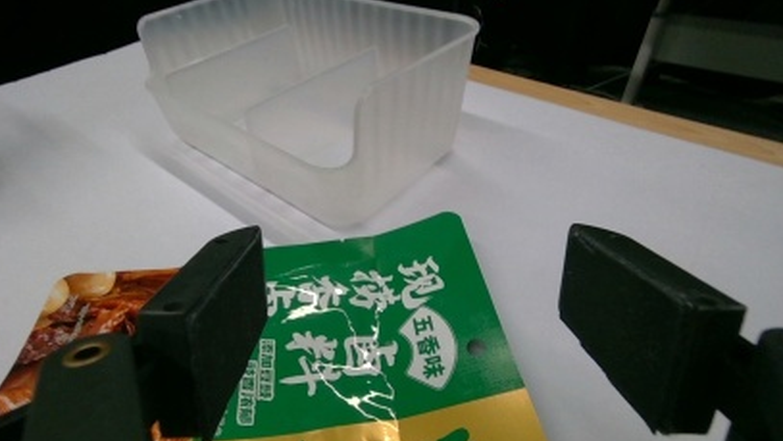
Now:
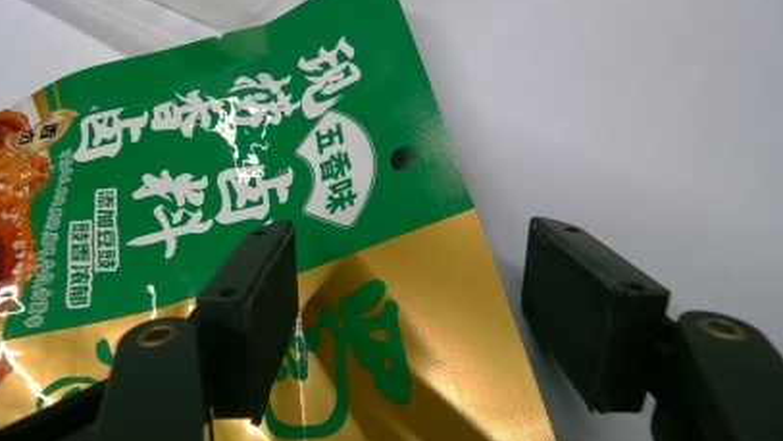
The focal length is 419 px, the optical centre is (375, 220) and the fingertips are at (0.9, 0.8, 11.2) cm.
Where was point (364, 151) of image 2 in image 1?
[448, 337]
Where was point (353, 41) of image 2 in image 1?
[437, 261]
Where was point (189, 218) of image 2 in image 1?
[324, 368]
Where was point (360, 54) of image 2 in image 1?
[443, 271]
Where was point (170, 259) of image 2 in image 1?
[311, 396]
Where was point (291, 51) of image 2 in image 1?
[392, 258]
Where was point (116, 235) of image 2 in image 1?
[273, 374]
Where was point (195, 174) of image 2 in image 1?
[328, 336]
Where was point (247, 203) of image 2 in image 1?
[364, 362]
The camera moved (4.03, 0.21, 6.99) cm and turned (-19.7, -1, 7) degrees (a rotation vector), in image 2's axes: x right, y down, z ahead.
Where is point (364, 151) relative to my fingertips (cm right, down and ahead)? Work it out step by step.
Match in image 1: (448, 337)
Lens distortion: small
Without the rotation = (448, 337) rotated by (19.7, 1, -7) degrees = (458, 181)
Shift in x = 458 - 364 = 94 px
Pixels from centre = 458 - 375 = 83 px
Depth = (focal length * move right - pixels from centre * move ahead) / shift = (419 * 4.03 - 83 * 6.99) / 94 = (1688.57 - 580.17) / 94 = 1108.4 / 94 = 11.8 cm
Right of the camera = (x - centre x) * depth / focal length = (364 - 375) * 11.8 / 419 = -0.3 cm
Down from the camera = (y - centre y) * depth / focal length = (151 - 220) * 11.8 / 419 = -1.9 cm
From the fingertips = (right, down, depth) - fingertips = (-0.3, -1.9, 11.8) - (0.9, 0.8, 11.2) = (-1.2, -2.7, 0.6) cm
Between the fingers? no
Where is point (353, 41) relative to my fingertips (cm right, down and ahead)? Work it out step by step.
Match in image 1: (437, 261)
Lens distortion: small
Without the rotation = (437, 261) rotated by (19.7, 1, -7) degrees = (442, 106)
Shift in x = 442 - 353 = 89 px
Pixels from centre = 442 - 375 = 67 px
Depth = (focal length * move right - pixels from centre * move ahead) / shift = (419 * 4.03 - 67 * 6.99) / 89 = (1688.57 - 468.33) / 89 = 1220.24 / 89 = 13.7 cm
Right of the camera = (x - centre x) * depth / focal length = (353 - 375) * 13.7 / 419 = -0.7 cm
Down from the camera = (y - centre y) * depth / focal length = (41 - 220) * 13.7 / 419 = -5.9 cm
From the fingertips = (right, down, depth) - fingertips = (-0.7, -5.9, 13.7) - (0.9, 0.8, 11.2) = (-1.6, -6.7, 2.5) cm
Between the fingers? no
